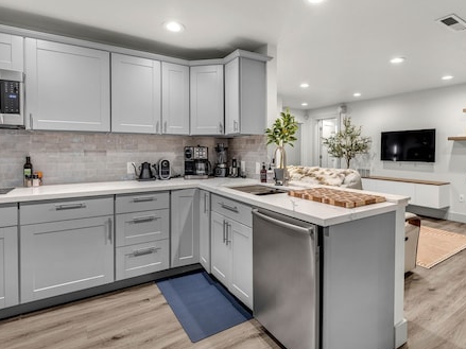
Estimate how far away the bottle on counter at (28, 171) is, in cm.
253.1
